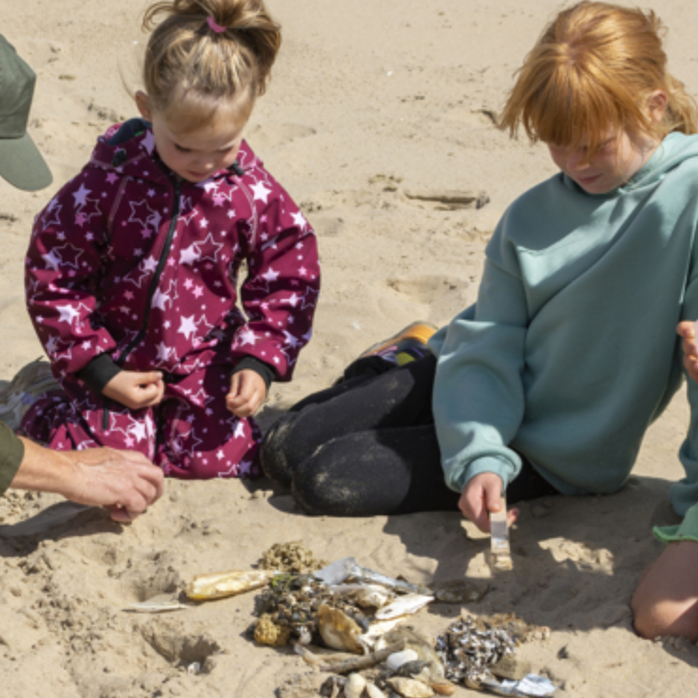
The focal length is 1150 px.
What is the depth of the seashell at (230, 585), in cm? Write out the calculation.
Edge pixels: (185, 588), (275, 574)
True size ≈ 20.4 cm
Size in pixels = √((275 - 185)² + (588 - 574)²) = 91 px
Depth = focal length × true size / size in pixels = 1150 × 20.4 / 91 = 257.8 cm
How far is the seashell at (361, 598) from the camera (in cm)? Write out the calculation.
Edge pixels: (329, 590), (393, 594)
True size ≈ 13.8 cm
Size in pixels = √((393 - 329)² + (594 - 590)²) = 64 px
Depth = focal length × true size / size in pixels = 1150 × 13.8 / 64 = 248.0 cm
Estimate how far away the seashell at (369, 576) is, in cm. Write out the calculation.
Edge pixels: (316, 577), (428, 590)
True size ≈ 25.3 cm
Size in pixels = √((428 - 316)² + (590 - 577)²) = 113 px
Depth = focal length × true size / size in pixels = 1150 × 25.3 / 113 = 257.5 cm
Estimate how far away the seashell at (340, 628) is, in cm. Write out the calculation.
Edge pixels: (319, 605), (364, 652)
True size ≈ 13.1 cm
Size in pixels = √((364 - 319)² + (652 - 605)²) = 65 px
Depth = focal length × true size / size in pixels = 1150 × 13.1 / 65 = 231.8 cm
